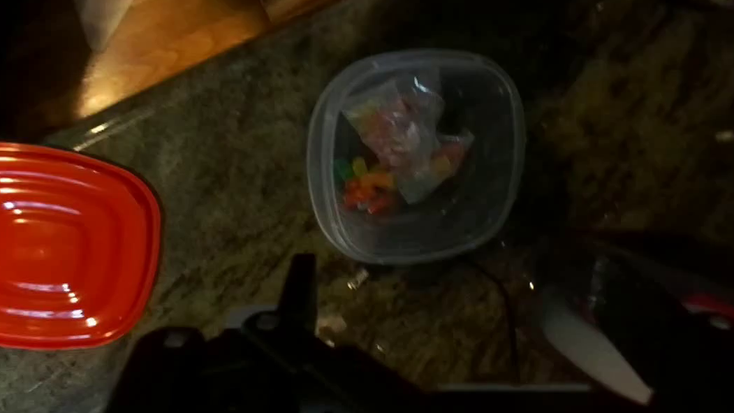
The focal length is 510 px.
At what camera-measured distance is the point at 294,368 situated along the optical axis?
0.10m

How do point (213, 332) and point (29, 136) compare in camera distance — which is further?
point (213, 332)

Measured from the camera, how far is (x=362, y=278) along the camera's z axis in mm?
489

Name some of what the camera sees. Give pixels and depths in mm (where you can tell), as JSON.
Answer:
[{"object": "clear tub", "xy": [416, 249]}, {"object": "red patterned disc", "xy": [35, 244], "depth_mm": 375}]

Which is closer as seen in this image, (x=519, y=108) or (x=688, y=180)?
(x=519, y=108)

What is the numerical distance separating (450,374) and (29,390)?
15.65 inches

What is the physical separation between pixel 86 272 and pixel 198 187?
107mm

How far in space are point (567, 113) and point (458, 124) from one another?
14.3 centimetres

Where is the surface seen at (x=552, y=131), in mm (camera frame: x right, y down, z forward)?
(185, -75, 518)

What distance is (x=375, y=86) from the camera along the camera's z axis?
15.18 inches

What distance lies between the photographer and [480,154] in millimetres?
438

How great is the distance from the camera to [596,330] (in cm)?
37.1

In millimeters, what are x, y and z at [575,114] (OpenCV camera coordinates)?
(209, -92, 522)

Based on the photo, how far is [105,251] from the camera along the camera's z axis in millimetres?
393

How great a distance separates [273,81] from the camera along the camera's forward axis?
41.2cm

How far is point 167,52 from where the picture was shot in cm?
38.4

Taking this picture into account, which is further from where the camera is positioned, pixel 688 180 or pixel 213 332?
pixel 688 180

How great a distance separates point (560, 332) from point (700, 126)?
1.127 ft
